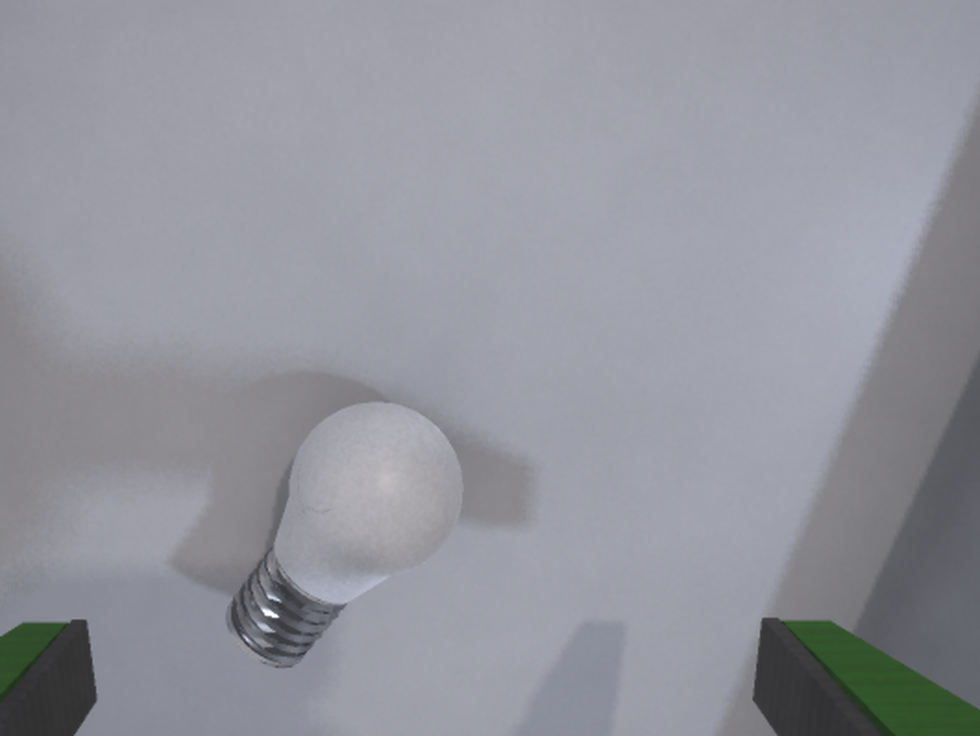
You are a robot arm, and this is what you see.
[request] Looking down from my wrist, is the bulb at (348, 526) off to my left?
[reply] Yes
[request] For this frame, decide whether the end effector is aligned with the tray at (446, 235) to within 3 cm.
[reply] No
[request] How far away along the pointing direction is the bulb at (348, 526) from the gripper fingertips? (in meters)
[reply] The fingertips would draw level with the bulb at (348, 526) after a forward move of 0.012 m.
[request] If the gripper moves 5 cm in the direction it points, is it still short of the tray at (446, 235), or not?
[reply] No
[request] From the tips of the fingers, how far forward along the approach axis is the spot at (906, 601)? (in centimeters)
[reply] In the pointing direction, the distance still to close between the jaws and the spot at (906, 601) is 3.6 cm.
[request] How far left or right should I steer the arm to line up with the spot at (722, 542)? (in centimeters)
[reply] Laterally, the spot at (722, 542) lies away from the gripper tips by 5.7 cm to the right.
